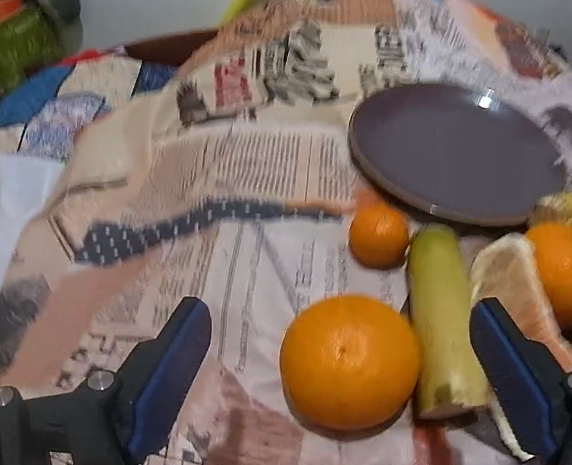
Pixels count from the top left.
### Give me the range from the camera to the spot at (274, 260). In metres, please. A rough figure will do. Just the number.
0.23

### How far off is the spot at (453, 256) from whoever took this picture in metres? A rough figure will do. Just the number.
0.20

### the depth at the spot at (214, 203) in metres? A rough figure will do. Just the number.
0.26

### Not the pixel distance, the real one: how far is the spot at (568, 339) from the spot at (274, 260) in metres? A rough figure will do. Just the number.
0.18

### Find the distance between the spot at (568, 339) and the camera. In metres, please. A rough figure will do. Just the number.
0.17

### What depth would a depth sensor at the camera report for the spot at (235, 290) in metres? A rough figure will do. Just the number.
0.21

### Which is the more faraway one, the spot at (540, 294) or the spot at (452, 24)?
spot at (452, 24)

